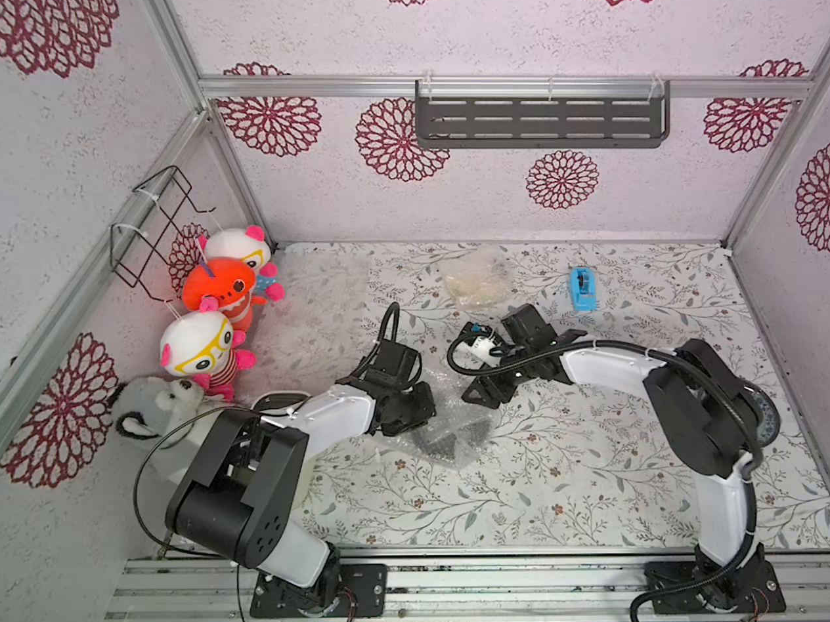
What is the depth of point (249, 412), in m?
0.486
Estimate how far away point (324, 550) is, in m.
0.646
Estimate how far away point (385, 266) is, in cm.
119.7
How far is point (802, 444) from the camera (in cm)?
91.0
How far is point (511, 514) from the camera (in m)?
0.835
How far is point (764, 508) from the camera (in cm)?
83.3
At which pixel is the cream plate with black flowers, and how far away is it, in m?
(475, 276), 1.117 m
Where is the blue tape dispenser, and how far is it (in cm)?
(584, 282), 110.7 cm
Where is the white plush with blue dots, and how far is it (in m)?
(249, 245), 0.959 m
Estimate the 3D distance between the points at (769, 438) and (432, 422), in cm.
62.9
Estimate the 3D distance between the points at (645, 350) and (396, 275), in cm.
72.1
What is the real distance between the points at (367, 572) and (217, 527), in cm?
40.2
